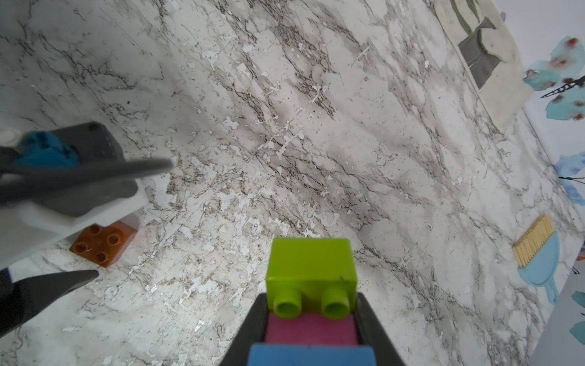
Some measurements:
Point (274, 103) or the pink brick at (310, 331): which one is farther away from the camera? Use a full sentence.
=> Between point (274, 103) and the pink brick at (310, 331), the one lying at greater depth is point (274, 103).
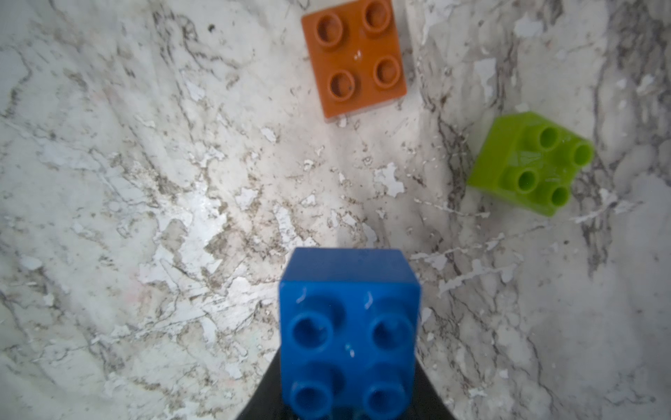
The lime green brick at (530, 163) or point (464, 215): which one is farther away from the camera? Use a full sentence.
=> Between the lime green brick at (530, 163) and point (464, 215), the one lying at greater depth is point (464, 215).
